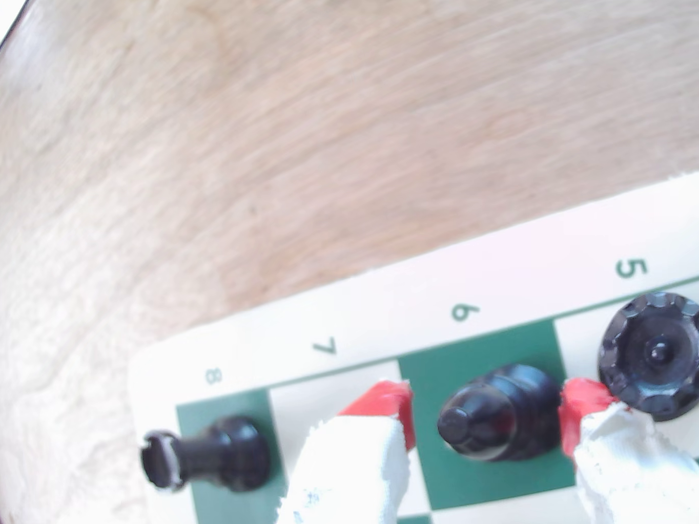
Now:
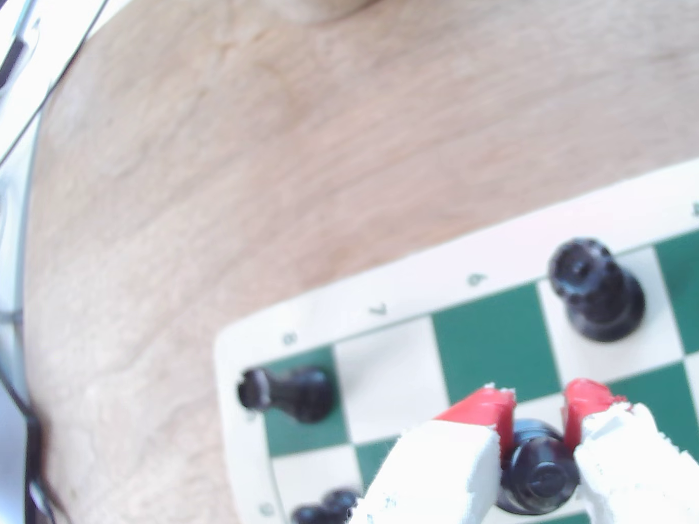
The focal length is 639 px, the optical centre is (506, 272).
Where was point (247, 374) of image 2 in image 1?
[152, 438]
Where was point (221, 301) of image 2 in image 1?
[135, 316]
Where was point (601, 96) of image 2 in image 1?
[647, 50]
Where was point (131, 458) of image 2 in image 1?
[59, 493]
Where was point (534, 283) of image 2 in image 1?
[550, 323]
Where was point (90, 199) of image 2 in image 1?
[15, 179]
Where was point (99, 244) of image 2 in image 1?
[19, 233]
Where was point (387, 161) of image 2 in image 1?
[341, 132]
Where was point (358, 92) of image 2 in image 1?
[308, 38]
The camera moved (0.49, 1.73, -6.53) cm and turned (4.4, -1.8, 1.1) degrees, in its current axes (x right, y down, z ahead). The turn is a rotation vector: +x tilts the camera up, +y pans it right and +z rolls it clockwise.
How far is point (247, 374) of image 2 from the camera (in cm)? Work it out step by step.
Match in image 1: (152, 438)
Lens distortion: too large to triangulate
Depth ≈ 18.4 cm
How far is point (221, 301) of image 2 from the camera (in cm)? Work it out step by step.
Match in image 1: (135, 316)
Lens distortion: too large to triangulate
Depth ≈ 23.4 cm
